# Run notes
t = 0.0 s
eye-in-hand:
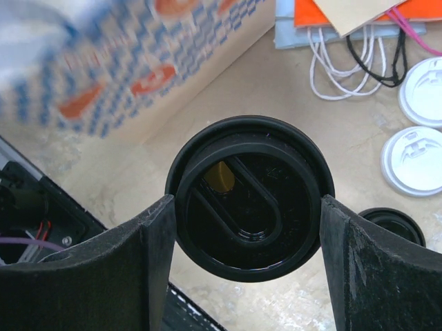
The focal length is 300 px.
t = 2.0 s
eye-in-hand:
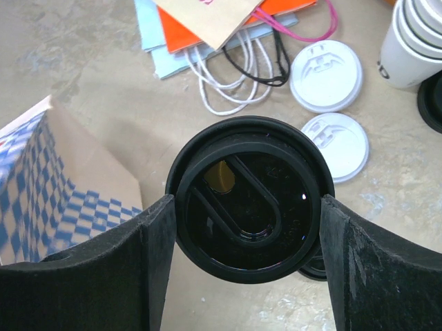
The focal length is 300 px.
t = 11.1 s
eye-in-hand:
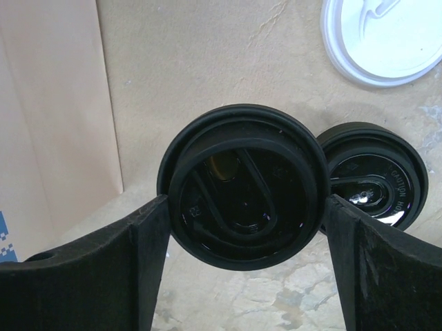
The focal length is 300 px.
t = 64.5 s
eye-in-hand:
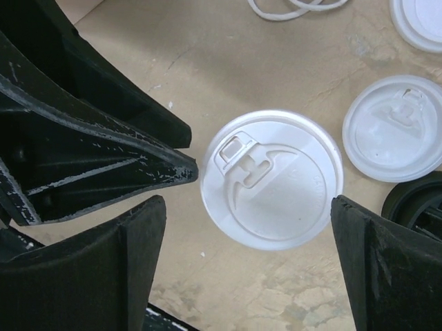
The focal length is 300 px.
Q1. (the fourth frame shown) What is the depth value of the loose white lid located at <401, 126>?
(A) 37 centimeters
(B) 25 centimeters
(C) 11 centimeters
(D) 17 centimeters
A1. (B)

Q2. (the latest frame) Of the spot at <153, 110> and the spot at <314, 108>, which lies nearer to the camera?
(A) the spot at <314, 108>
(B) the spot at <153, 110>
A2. (B)

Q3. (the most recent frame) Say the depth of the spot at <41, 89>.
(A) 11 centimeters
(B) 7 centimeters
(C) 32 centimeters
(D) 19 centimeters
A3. (A)

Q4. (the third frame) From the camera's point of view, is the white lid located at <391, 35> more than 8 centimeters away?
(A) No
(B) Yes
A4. (B)

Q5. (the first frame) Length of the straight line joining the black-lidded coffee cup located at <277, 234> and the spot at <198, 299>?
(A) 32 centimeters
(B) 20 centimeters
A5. (A)

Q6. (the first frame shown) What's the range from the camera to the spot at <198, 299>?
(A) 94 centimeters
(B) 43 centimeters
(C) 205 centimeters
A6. (B)

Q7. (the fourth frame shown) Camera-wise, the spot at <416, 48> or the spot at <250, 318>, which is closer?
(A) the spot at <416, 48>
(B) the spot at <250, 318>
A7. (A)

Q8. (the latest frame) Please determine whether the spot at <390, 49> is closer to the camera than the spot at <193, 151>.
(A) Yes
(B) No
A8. (A)

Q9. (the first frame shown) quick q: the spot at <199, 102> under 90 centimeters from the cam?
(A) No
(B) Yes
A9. (B)

